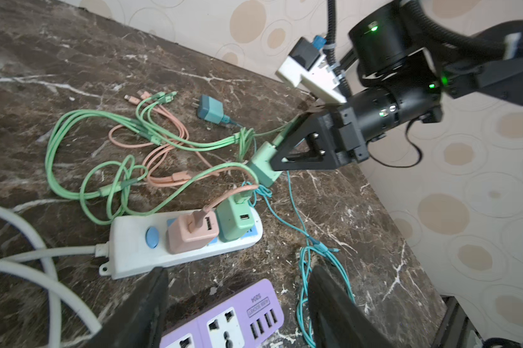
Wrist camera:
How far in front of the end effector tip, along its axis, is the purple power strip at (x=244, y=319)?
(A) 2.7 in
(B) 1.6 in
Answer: (A) 2.7 in
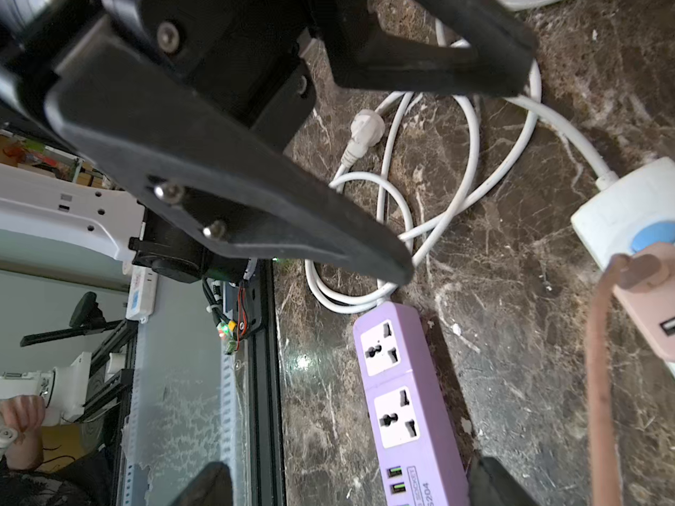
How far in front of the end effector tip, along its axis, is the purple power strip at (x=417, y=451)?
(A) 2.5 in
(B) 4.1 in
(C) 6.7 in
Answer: (B) 4.1 in
